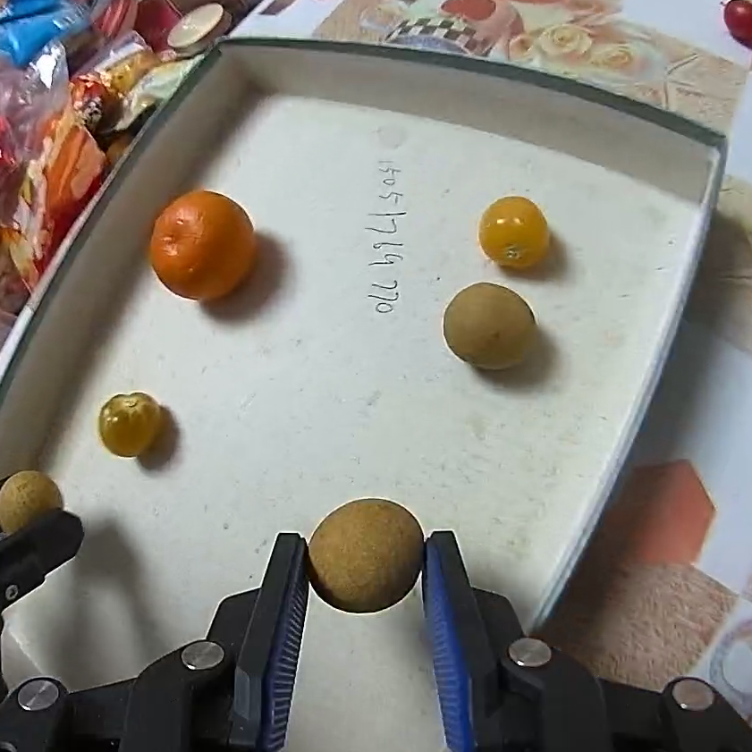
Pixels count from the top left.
(1) Always grabbing the leftmost remaining item in view, which of the tan round fruit at pixel 367,546 or the glossy yellow tomato at pixel 511,223 gets picked second?
Solution: the glossy yellow tomato
(2) Which way do you tap the glossy yellow tomato at pixel 511,223, left or right in this view, to close the gap between it and the tan round fruit at pixel 367,546?
Solution: left
